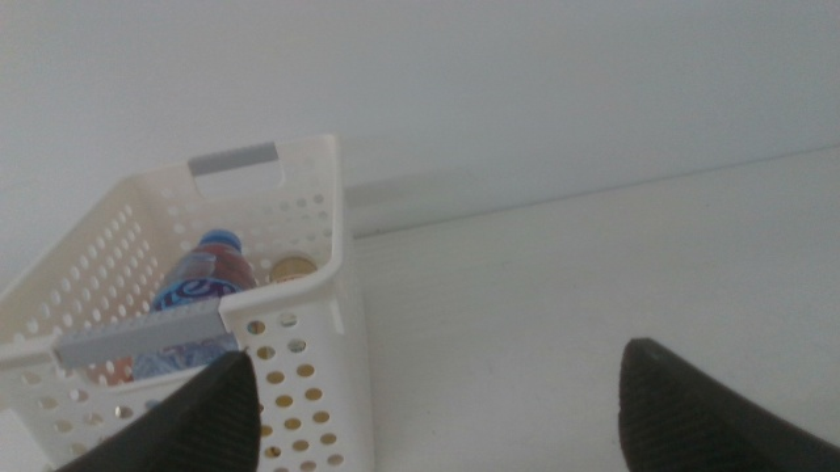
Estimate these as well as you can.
With respect to the gripper tips, the lateral displacement of the bottle @ (211, 274) is fourteen centimetres left.
The bottle @ (211, 274) lies ahead of the gripper tips, along the gripper axis, by twenty-seven centimetres.
